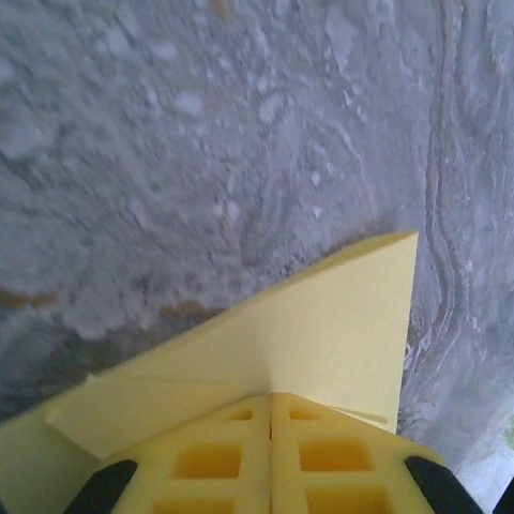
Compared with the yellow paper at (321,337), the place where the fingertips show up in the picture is lower.
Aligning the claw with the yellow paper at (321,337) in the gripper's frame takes 12mm to the right and 13mm up.
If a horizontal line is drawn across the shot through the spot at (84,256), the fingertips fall below it.
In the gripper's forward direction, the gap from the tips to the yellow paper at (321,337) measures 11mm.
